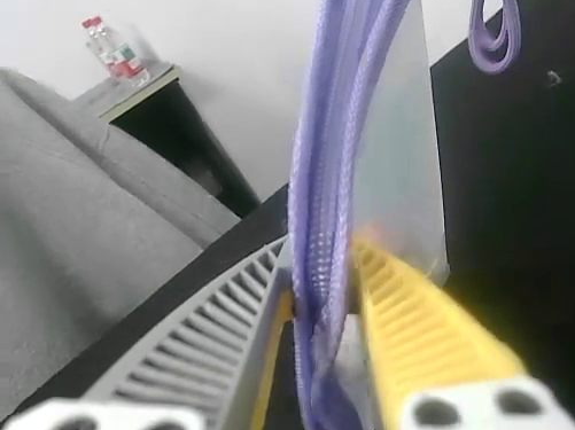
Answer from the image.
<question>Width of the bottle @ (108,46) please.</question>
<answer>0.09m</answer>
